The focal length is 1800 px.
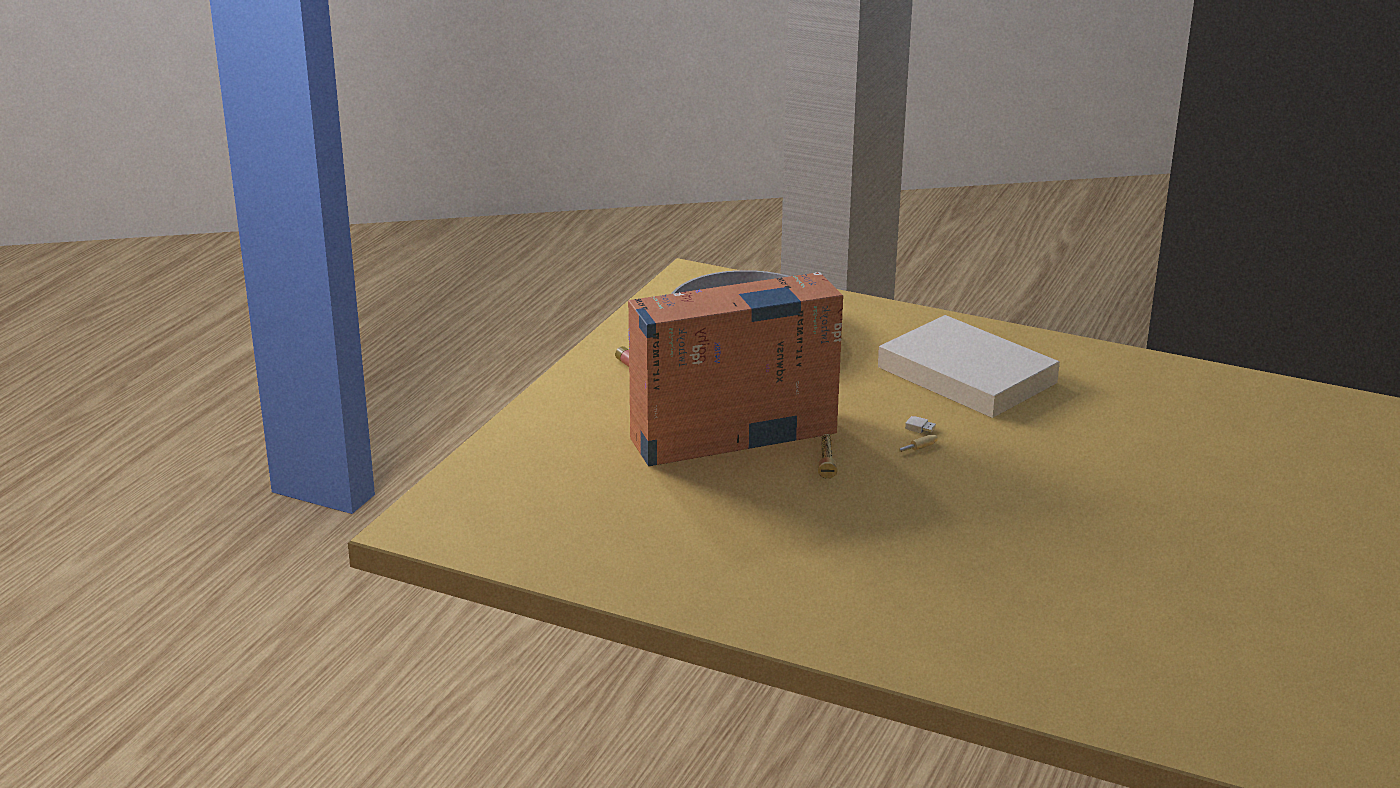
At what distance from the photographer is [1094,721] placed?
4.666ft

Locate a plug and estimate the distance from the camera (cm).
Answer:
(920, 443), 179.2 cm

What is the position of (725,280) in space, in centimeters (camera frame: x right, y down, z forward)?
(2.9, -13.0, 207.0)

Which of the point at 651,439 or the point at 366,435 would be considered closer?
the point at 651,439

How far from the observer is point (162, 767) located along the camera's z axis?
8.947ft

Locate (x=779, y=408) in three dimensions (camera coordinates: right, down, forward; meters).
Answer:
(0.079, 0.014, 1.786)

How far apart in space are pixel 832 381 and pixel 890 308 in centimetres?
31.5

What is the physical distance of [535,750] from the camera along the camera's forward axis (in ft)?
9.076

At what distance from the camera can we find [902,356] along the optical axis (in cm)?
191.9

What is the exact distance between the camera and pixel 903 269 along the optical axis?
434.3 centimetres

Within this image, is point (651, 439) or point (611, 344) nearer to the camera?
point (651, 439)

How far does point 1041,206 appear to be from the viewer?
4.696 meters

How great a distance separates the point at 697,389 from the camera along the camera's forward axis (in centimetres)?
174.3

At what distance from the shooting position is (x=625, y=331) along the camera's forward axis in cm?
202.7

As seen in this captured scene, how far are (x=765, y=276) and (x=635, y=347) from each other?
368mm

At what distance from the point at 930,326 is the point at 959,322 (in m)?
0.035

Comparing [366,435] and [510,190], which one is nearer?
[366,435]
